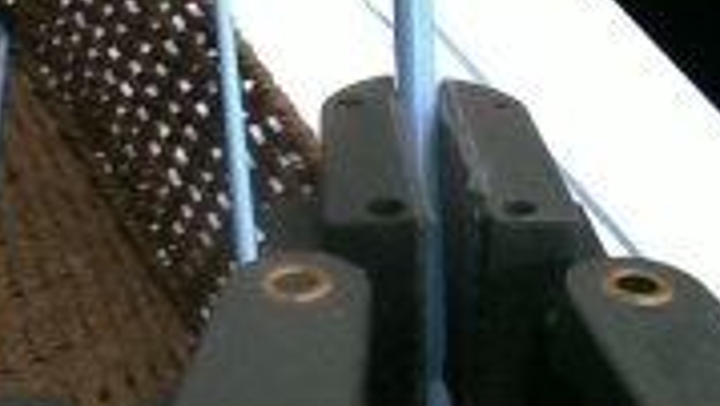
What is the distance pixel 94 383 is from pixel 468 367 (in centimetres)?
24.7

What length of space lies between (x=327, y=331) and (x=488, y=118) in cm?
4.5

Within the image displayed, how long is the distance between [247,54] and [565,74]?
1.316 feet

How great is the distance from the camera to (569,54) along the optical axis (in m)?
0.65

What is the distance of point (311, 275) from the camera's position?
81 mm

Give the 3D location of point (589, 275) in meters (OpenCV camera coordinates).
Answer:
(0.021, 0.007, 0.081)

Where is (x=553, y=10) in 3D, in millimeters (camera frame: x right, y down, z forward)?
(152, -151, 691)

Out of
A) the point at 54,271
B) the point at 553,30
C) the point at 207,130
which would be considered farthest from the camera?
the point at 553,30

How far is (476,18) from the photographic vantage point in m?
0.62

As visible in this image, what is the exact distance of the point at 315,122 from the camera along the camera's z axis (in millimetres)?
466

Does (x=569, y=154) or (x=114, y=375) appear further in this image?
(x=569, y=154)

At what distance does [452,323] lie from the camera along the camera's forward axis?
0.10 m

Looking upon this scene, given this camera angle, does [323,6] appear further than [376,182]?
Yes

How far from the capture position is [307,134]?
268 millimetres

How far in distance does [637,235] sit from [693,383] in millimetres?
500

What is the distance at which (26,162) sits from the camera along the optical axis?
357 millimetres

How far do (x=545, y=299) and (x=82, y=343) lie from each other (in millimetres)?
263

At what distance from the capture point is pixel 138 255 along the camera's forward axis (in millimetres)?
354

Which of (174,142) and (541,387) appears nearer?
(541,387)

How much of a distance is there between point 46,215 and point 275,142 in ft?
0.40

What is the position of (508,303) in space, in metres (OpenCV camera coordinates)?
(0.015, 0.010, 0.088)

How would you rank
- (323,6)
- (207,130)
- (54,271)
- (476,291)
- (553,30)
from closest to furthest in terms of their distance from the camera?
(476,291) < (207,130) < (54,271) < (323,6) < (553,30)

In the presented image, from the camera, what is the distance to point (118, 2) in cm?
32.2
